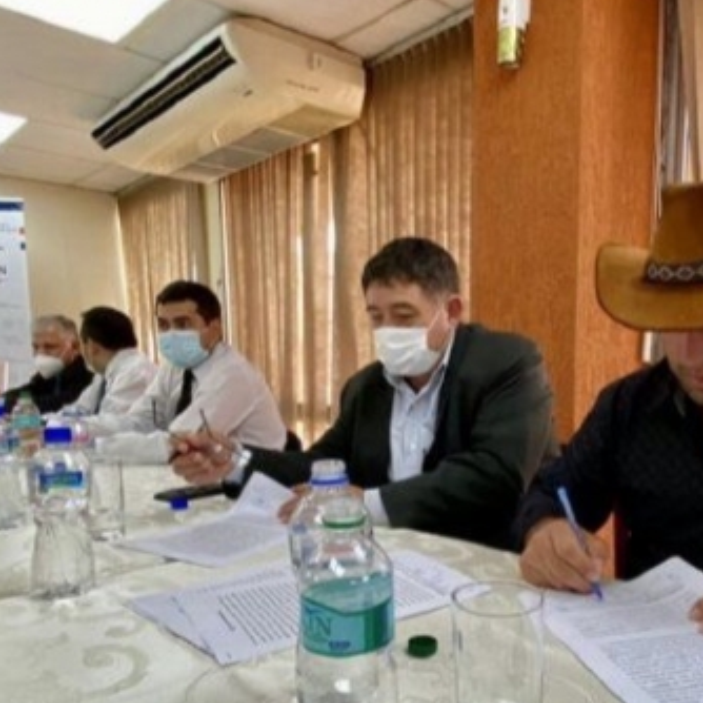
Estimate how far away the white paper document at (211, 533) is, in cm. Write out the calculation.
Opposite edges: (134, 552), (277, 481)
Actual span ≈ 27.1 cm
Apparent span = √((277 − 134)² + (552 − 481)²) = 160 px
Focal length ≈ 670 px
Depth = focal length × actual span ÷ apparent span = 670 × 27.1 ÷ 160 = 113.5 cm
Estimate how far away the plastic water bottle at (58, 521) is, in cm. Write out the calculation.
Opposite edges: (63, 423), (62, 598)
Actual span ≈ 24.8 cm
Apparent span = √((63 − 62)² + (598 − 423)²) = 175 px
Depth = focal length × actual span ÷ apparent span = 670 × 24.8 ÷ 175 = 94.9 cm
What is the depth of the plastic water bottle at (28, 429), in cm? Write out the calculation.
Opposite edges: (20, 396), (33, 457)
Actual span ≈ 14.6 cm
Apparent span = √((33 − 20)² + (457 − 396)²) = 62 px
Depth = focal length × actual span ÷ apparent span = 670 × 14.6 ÷ 62 = 157.8 cm
